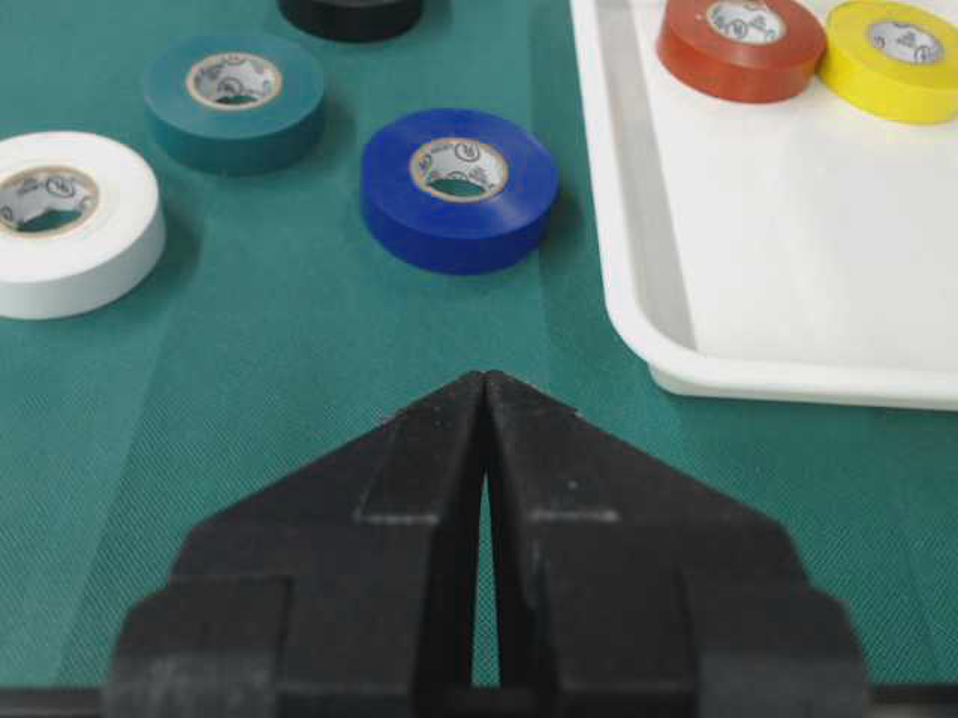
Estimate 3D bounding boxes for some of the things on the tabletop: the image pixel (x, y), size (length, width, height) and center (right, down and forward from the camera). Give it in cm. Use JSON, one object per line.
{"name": "blue tape roll", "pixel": [514, 178], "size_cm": [7.1, 7.0, 1.8], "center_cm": [-0.8, -6.2, 36.4]}

